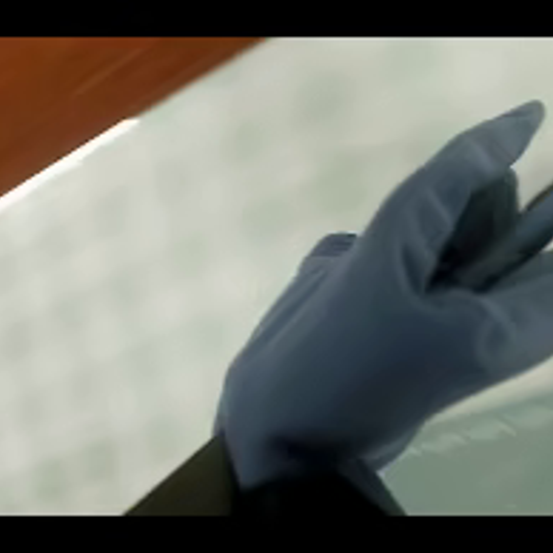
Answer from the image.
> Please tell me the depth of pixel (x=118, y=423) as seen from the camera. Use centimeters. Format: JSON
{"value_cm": 65.6}
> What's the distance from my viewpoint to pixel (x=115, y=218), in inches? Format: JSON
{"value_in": 26.3}
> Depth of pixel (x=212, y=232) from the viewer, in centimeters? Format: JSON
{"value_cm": 61.8}
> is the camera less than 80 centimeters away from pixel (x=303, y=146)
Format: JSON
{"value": true}
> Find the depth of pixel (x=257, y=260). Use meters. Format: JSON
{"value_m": 0.595}
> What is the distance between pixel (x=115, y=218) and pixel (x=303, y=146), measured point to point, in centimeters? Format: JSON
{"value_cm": 21.4}
